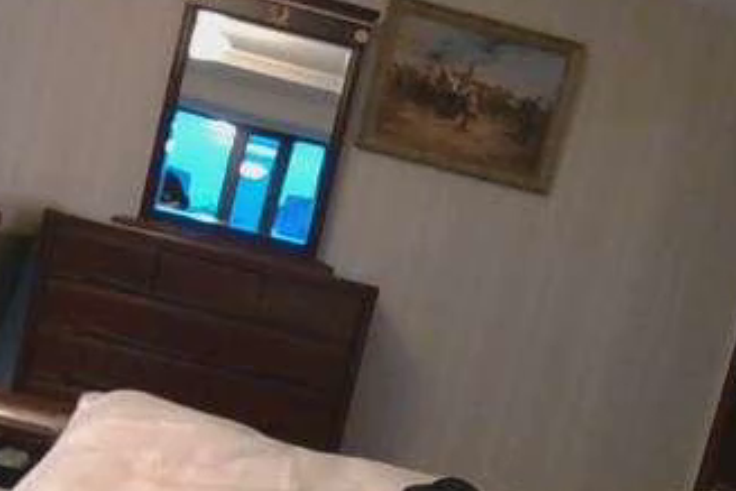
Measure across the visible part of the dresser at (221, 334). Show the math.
Physical size ≈ 108.1 cm
Edge pixels: (33, 298), (357, 360)
Size in pixels = sqrt((357 - 33)^2 + (360 - 298)^2) = 330 px
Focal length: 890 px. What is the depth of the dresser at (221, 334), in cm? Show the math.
Depth = focal length * physical size / size in pixels = 890 * 108.1 / 330 = 291.5 cm
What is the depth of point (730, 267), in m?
3.548
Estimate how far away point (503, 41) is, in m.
3.363
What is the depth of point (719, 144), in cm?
348.7
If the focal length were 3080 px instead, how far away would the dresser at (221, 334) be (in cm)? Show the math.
Depth = focal length * physical size / size in pixels = 3080 * 108.1 / 330 = 1008.9 cm
